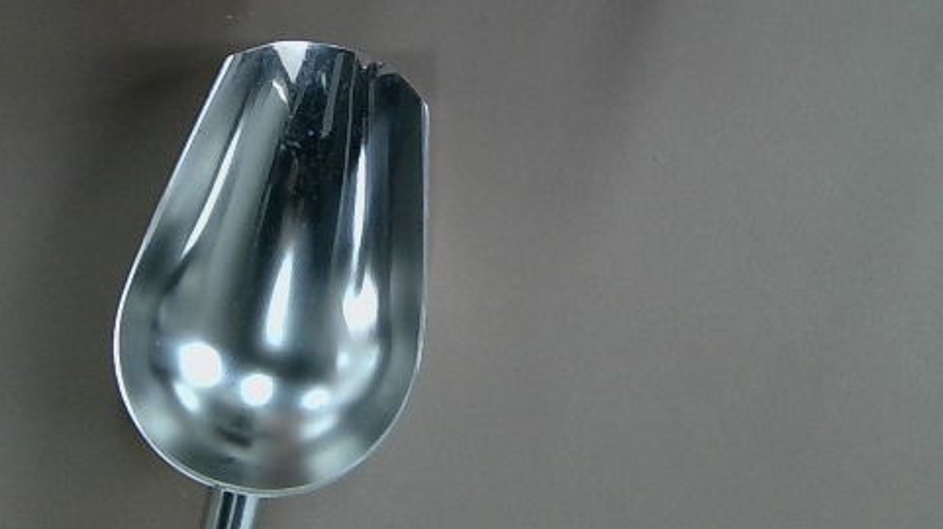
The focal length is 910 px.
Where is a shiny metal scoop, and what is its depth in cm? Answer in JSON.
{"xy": [267, 349], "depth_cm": 30.1}
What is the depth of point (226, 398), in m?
0.299
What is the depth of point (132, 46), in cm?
31.8
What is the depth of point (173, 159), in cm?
32.1
